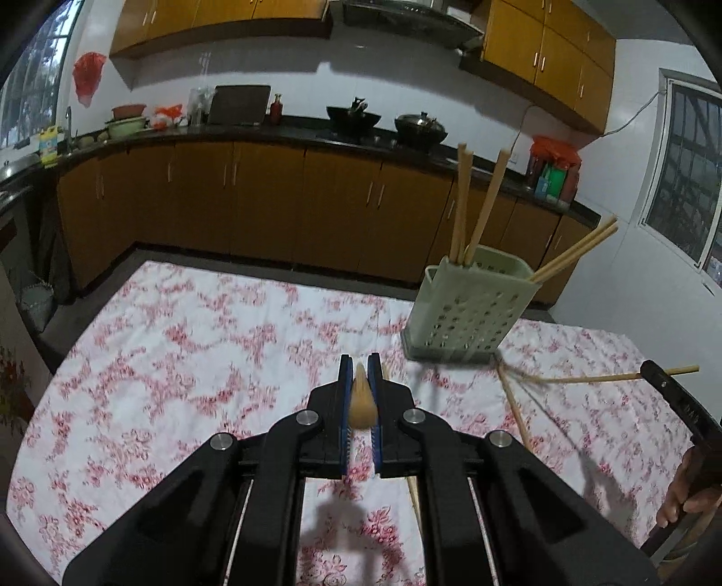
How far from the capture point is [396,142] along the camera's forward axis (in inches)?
55.00

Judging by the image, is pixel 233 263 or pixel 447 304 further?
pixel 233 263

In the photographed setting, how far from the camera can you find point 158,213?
1.327 metres

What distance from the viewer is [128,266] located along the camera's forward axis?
51.50 inches

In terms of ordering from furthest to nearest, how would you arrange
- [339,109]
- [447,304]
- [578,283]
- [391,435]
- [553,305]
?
1. [553,305]
2. [578,283]
3. [339,109]
4. [447,304]
5. [391,435]

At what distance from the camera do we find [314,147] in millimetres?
1207

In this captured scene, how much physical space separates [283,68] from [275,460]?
2.072 m

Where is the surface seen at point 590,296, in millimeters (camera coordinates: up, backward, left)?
(-28, -1435, -1582)

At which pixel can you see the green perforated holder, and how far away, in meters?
(469,316), 0.303 meters

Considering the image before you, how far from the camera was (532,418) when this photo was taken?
0.289 metres

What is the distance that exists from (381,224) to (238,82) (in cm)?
145.1

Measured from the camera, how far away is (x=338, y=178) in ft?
4.263

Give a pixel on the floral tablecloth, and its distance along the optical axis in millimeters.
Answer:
(181,352), 268 millimeters

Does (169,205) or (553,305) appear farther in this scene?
(553,305)

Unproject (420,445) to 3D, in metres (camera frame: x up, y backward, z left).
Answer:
(-0.043, -0.069, -0.017)

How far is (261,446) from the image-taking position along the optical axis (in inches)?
2.61

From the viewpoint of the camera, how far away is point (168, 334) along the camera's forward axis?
282mm

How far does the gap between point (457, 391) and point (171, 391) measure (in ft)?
1.075

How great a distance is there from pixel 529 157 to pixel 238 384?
2.345 m
